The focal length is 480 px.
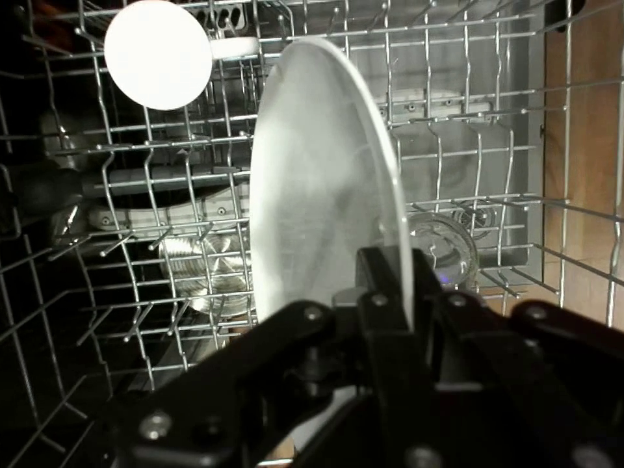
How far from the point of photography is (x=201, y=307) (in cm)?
54.6

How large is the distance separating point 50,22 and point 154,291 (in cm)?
29.3

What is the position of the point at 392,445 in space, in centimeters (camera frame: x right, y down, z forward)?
(1.2, 3.1, 7.1)

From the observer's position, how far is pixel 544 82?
0.512 meters

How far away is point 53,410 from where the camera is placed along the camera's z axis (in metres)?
0.475

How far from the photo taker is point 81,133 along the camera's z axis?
489mm

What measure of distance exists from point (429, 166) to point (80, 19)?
0.380m

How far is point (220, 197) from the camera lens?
20.16 inches

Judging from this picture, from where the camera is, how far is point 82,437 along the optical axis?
0.470m

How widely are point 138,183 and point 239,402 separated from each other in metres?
0.418

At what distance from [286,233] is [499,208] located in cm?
34.6

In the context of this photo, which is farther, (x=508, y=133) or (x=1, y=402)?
(x=508, y=133)

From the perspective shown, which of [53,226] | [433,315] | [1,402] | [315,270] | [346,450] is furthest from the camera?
[53,226]

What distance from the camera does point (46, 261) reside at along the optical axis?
481mm

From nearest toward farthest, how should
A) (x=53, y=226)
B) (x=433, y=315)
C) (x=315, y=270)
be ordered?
(x=433, y=315) < (x=315, y=270) < (x=53, y=226)

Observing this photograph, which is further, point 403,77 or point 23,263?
point 403,77

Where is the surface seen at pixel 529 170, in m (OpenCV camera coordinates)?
(0.241, -0.070, 0.531)

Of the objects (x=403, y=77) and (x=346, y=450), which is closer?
(x=346, y=450)

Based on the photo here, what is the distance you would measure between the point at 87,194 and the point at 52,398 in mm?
210

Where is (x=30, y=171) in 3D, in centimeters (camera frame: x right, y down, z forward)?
(-25.3, -5.6, 42.6)

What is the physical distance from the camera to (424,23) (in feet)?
1.616

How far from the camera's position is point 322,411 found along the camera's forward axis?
0.126 m

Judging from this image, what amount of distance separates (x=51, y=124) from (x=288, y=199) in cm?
35.3
